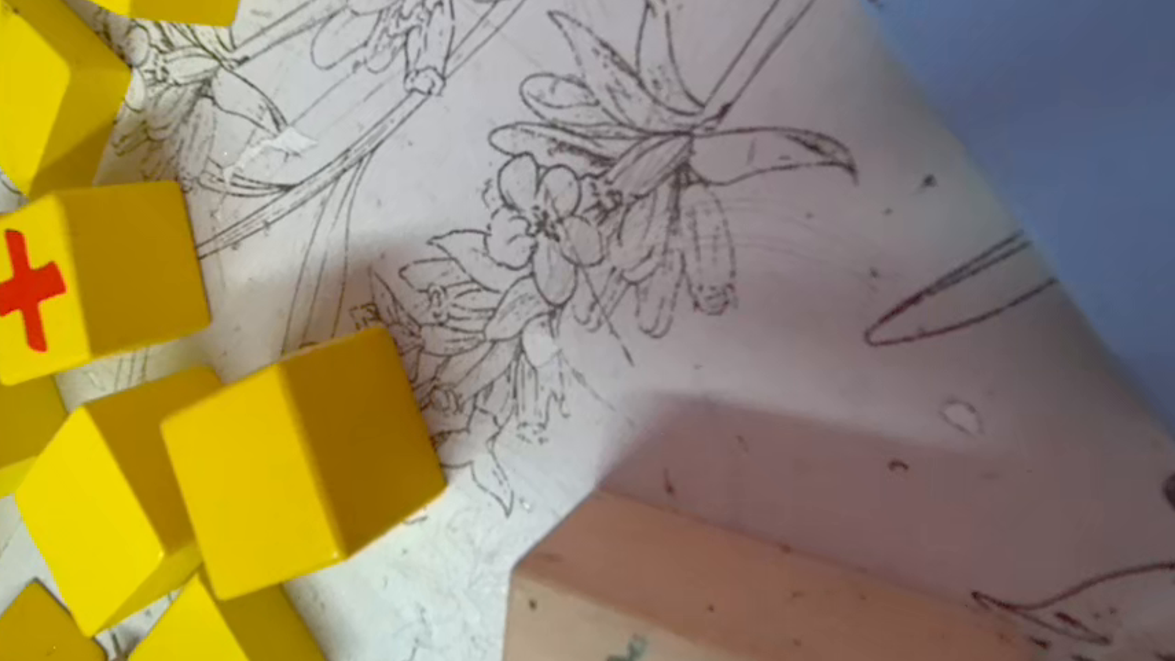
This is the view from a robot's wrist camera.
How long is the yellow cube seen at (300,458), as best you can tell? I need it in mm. 40mm
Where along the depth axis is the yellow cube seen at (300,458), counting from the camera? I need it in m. 0.138m
